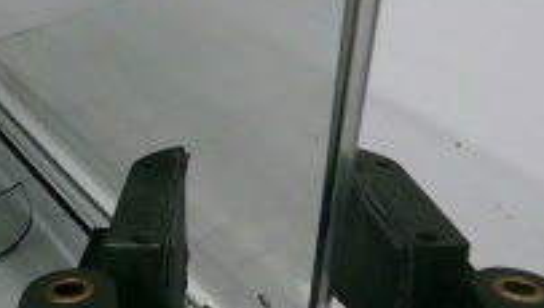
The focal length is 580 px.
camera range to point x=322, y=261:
7.6 centimetres
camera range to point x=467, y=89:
25.4 centimetres
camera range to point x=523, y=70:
26.1 centimetres
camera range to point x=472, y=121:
23.9 centimetres
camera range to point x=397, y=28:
29.0 centimetres
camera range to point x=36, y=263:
19.0 centimetres
